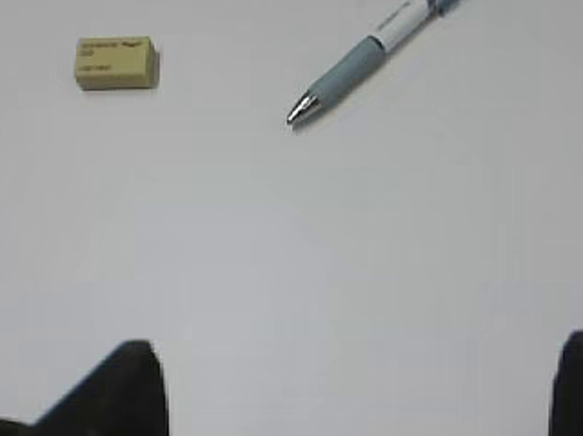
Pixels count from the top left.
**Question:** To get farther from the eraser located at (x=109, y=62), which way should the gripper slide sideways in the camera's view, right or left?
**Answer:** right

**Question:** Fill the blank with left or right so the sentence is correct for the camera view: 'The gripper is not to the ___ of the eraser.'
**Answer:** left

